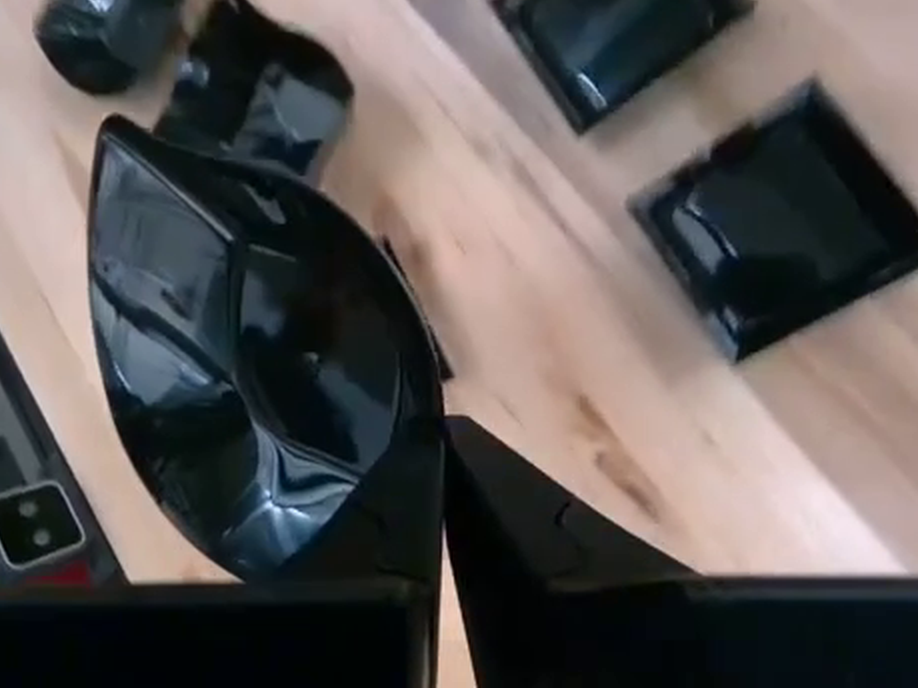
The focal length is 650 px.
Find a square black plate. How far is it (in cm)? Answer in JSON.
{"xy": [785, 227], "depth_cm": 19.8}
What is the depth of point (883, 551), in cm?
19.3
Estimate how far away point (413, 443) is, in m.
0.09
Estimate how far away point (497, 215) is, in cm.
24.9
